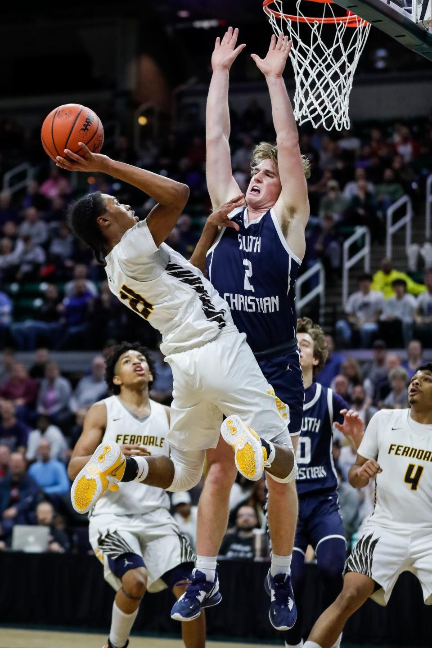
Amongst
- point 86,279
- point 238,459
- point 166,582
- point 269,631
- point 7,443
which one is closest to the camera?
point 238,459

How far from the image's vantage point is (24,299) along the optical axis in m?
15.8

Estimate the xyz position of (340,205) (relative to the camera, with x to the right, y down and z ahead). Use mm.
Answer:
(1931, -1841, 14438)

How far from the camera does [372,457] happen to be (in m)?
6.65

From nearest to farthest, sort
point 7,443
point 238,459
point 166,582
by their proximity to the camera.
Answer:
point 238,459, point 166,582, point 7,443

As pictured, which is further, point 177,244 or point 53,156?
point 177,244

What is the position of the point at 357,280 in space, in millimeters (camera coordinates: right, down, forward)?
(2142, -657, 14078)

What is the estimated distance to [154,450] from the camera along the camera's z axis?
22.9 ft

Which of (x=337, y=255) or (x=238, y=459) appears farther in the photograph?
(x=337, y=255)

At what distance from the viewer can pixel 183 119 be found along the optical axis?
66.4ft

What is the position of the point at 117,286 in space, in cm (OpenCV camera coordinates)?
(-56, -21, 526)

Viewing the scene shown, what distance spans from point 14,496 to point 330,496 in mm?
5223

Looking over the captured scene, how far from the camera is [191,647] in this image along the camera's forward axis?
616 cm

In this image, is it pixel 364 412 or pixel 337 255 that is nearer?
pixel 364 412

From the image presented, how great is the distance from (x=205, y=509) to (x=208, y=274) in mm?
1408

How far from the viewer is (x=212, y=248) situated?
5629mm

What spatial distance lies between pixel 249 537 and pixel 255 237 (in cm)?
472

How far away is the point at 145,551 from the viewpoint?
6.83 meters

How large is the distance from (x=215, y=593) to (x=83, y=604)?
4.46 metres

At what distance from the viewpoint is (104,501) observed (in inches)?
273

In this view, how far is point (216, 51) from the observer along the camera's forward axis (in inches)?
226

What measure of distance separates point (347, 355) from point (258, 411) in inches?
279

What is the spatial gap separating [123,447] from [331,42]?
3.23 metres
